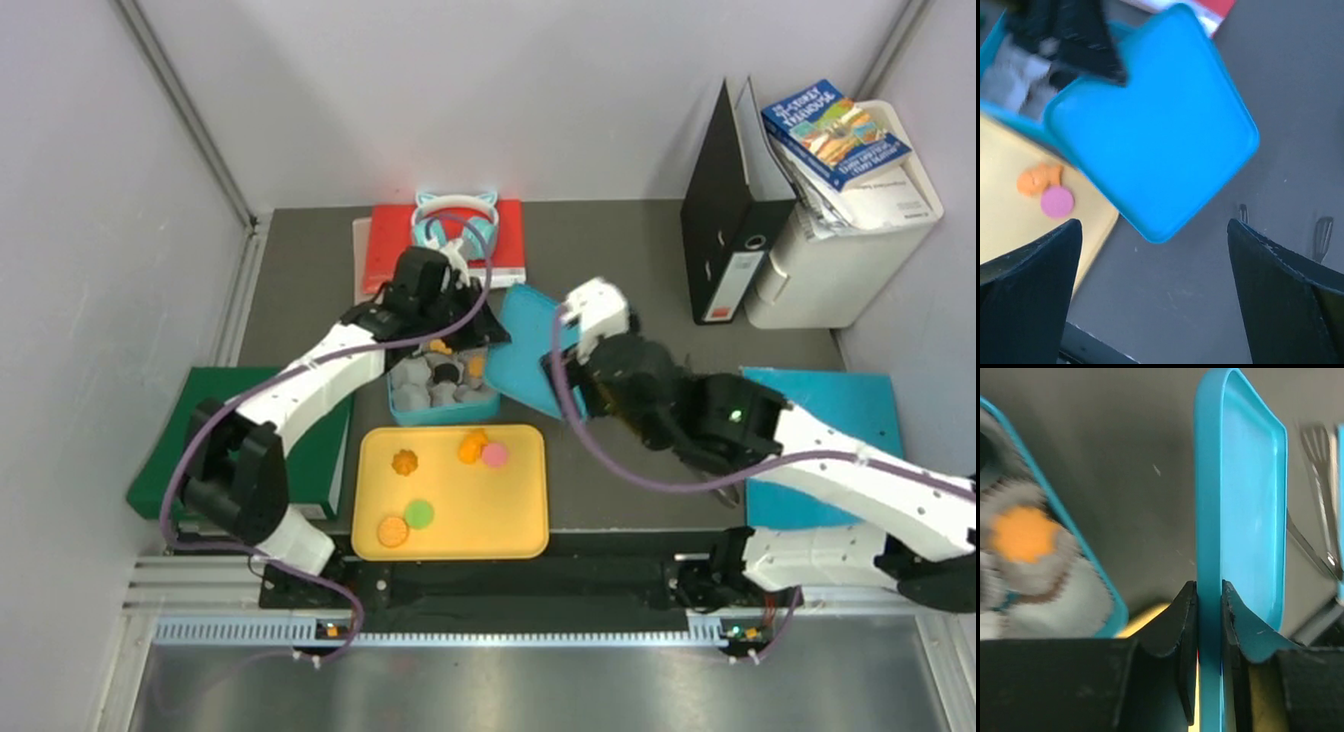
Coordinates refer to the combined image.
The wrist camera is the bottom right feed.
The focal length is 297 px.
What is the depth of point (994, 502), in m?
0.196
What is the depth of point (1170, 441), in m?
0.297
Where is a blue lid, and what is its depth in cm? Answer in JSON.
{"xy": [1241, 482], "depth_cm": 18.1}
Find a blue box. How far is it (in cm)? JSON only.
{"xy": [1105, 595], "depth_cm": 25.0}
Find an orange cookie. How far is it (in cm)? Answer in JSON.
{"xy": [1026, 535], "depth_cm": 21.4}
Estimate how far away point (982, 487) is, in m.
0.187
